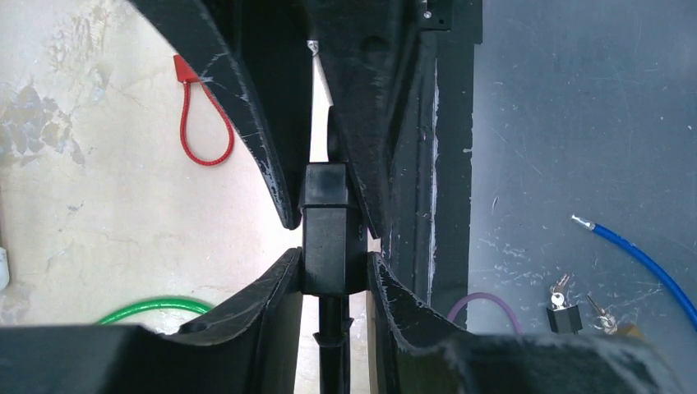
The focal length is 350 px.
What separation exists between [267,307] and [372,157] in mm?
53

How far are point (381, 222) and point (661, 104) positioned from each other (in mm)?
557

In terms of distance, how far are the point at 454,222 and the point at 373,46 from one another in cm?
38.4

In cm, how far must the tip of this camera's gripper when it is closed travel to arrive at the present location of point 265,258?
30.1

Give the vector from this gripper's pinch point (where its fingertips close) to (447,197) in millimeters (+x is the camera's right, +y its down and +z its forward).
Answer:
(126, -28, 297)

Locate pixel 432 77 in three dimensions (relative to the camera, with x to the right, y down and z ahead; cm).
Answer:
(10.2, -15.9, 45.7)

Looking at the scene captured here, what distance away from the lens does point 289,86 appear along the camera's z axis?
0.121 m

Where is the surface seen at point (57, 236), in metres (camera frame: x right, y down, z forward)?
(-0.349, 0.043, 0.410)

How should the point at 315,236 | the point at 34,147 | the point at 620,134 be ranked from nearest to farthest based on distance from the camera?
the point at 315,236 → the point at 34,147 → the point at 620,134

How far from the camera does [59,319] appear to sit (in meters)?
0.403

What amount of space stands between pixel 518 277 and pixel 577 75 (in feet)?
0.928

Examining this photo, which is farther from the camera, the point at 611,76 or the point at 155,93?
the point at 611,76

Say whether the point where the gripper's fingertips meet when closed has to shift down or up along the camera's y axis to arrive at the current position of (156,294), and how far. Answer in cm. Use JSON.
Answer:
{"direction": "down", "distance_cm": 8.7}

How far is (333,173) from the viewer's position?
0.125 meters

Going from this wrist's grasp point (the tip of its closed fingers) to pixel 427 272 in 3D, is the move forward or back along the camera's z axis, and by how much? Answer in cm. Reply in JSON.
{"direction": "forward", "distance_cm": 29.0}

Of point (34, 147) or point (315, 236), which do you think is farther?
point (34, 147)

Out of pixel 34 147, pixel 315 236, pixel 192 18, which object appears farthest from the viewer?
pixel 34 147

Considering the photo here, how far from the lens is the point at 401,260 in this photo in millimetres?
437

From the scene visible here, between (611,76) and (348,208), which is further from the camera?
(611,76)

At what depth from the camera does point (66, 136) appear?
1.377 feet

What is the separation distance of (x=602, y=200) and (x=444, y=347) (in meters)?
0.535

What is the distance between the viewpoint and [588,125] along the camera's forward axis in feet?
1.535

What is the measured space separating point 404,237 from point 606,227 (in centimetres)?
26.8

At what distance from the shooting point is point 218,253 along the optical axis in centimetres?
42.4

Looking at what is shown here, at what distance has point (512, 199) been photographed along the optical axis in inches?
17.77

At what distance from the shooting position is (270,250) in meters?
0.429

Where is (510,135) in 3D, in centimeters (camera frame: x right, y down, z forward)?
(20.3, -8.4, 45.8)
